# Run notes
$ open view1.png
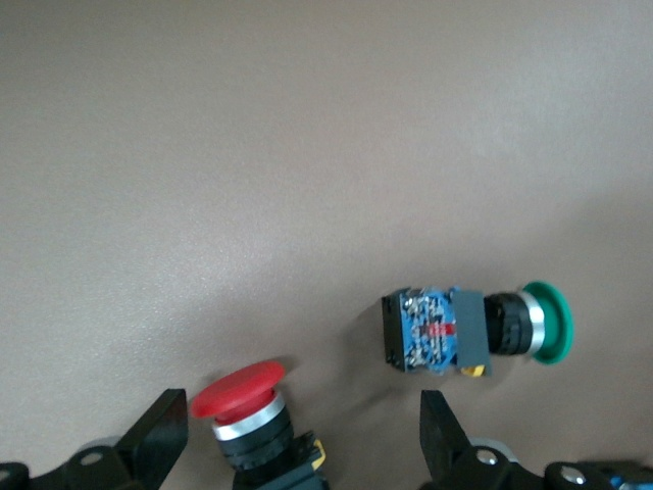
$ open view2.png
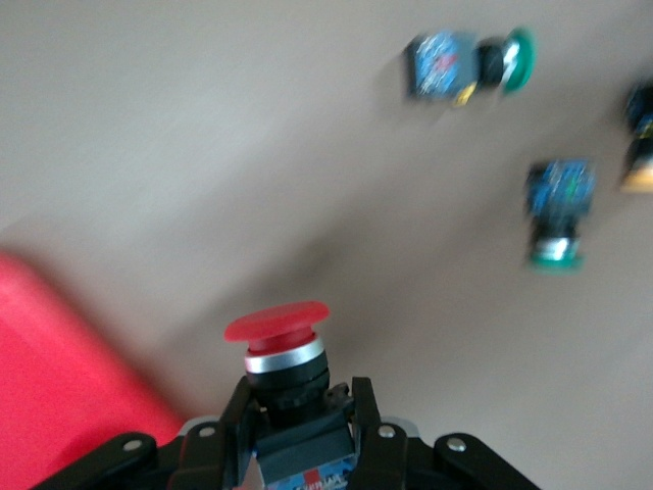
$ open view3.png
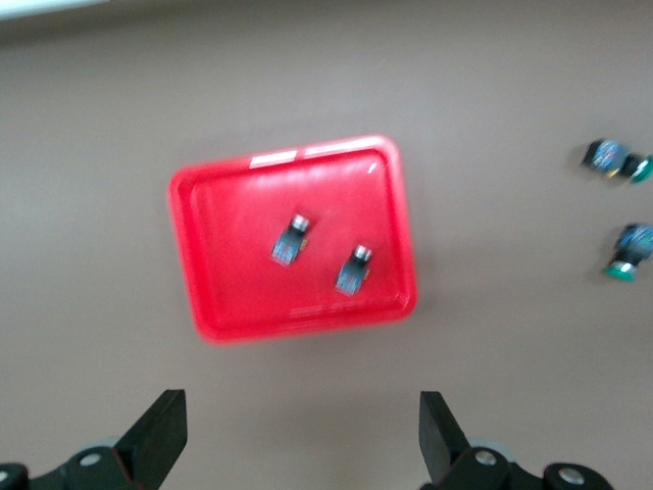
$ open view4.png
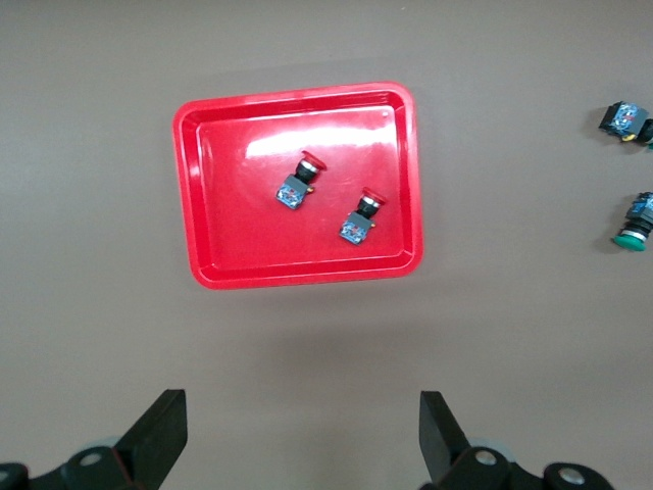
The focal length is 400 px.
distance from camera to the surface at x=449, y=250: 57.7 centimetres
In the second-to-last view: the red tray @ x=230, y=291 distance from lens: 60.9 centimetres
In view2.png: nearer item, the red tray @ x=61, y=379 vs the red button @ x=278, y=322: the red button
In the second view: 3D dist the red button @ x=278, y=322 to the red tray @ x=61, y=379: 21.4 centimetres
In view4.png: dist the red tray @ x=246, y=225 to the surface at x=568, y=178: 46.6 centimetres
